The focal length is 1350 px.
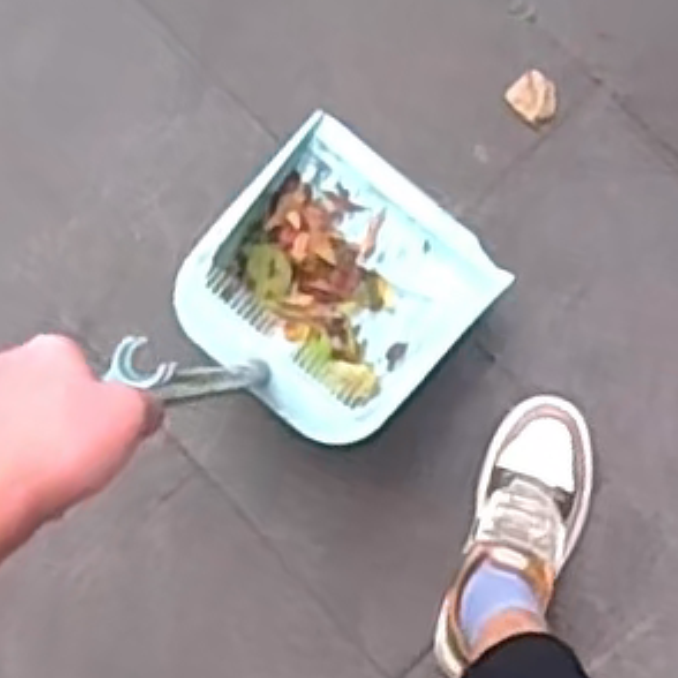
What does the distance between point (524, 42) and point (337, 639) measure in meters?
0.683

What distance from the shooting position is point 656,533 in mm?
1398

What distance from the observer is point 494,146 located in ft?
4.914

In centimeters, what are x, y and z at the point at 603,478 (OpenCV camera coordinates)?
(27.8, 14.5, 142.3)

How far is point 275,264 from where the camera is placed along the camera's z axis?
4.517ft

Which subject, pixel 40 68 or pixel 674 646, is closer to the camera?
pixel 674 646

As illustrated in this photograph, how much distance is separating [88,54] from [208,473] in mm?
500

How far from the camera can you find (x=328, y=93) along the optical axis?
151.5 centimetres

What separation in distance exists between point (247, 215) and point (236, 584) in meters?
0.387

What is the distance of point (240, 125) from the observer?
4.918 ft

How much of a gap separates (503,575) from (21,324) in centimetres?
62.1

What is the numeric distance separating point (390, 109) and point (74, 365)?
37.74 inches

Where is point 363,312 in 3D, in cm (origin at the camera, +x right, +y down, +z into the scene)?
(2.5, -2.8, 139.0)

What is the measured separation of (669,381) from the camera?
142.0cm

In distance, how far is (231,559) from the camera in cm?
143.8

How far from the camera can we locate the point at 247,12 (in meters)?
1.537

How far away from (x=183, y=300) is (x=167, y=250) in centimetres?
18.3

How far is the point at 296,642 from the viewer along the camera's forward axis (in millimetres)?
1429

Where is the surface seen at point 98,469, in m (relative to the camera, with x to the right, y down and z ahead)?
(-0.103, 0.055, 0.593)
